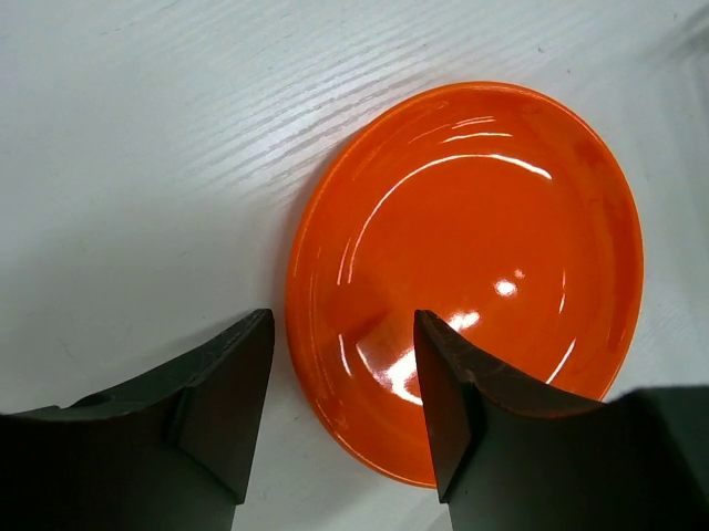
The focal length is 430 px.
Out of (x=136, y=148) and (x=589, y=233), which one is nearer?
(x=136, y=148)

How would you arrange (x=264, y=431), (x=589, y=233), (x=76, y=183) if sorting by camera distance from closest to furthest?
(x=76, y=183)
(x=264, y=431)
(x=589, y=233)

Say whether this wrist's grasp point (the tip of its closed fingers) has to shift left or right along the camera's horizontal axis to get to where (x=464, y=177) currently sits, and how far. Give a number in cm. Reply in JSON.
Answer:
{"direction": "right", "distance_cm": 4.6}

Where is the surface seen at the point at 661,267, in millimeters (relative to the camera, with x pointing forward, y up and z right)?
(208, 2, 148)

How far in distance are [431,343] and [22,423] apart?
0.088m

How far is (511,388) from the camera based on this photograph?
0.078m

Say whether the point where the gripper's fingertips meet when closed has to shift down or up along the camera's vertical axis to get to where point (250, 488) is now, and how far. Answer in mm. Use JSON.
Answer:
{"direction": "down", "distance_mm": 62}

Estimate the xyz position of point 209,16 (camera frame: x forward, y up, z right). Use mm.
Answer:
(131, 78, -45)

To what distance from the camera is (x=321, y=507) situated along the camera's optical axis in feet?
0.542

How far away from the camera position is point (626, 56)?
0.185 meters

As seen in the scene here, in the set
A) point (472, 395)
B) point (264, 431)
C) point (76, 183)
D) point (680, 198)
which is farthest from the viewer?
point (680, 198)

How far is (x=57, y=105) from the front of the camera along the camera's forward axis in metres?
0.122

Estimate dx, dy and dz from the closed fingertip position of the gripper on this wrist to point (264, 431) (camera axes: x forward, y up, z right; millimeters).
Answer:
(4, -41, -27)

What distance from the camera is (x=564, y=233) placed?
0.180m

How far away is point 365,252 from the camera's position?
15.3 cm

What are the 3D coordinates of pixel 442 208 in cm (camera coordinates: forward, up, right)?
(16.0, 2.3, 3.1)

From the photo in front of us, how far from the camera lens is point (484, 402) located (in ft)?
0.230

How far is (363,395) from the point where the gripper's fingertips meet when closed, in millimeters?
31

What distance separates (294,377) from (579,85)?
6.49 inches

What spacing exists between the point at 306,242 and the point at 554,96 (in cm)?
12.0

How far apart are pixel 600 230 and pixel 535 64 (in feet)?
0.240

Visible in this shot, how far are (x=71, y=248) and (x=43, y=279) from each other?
1.2cm

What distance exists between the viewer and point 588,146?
168 mm

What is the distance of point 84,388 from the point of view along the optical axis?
13.3cm

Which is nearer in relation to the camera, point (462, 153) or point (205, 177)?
point (205, 177)

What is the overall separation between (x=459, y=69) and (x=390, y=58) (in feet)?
0.091

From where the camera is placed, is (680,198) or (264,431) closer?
(264,431)
